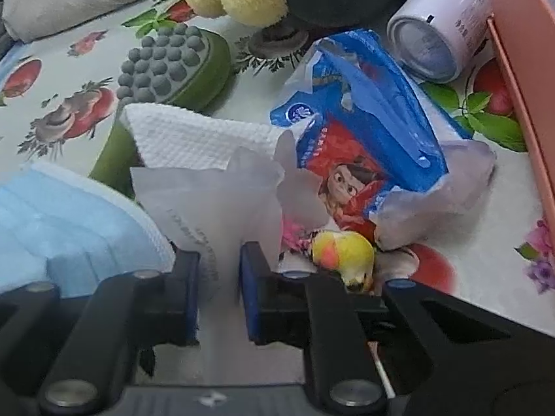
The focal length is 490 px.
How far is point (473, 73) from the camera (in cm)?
30.4
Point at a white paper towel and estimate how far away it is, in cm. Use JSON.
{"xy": [201, 138], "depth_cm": 28.2}
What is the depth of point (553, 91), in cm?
17.0
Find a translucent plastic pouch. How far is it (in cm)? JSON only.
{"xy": [208, 204], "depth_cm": 15.8}
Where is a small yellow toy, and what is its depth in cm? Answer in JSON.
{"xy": [342, 253], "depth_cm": 23.6}
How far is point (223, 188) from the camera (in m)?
0.16
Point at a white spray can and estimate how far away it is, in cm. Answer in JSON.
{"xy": [443, 27], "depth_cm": 27.3}
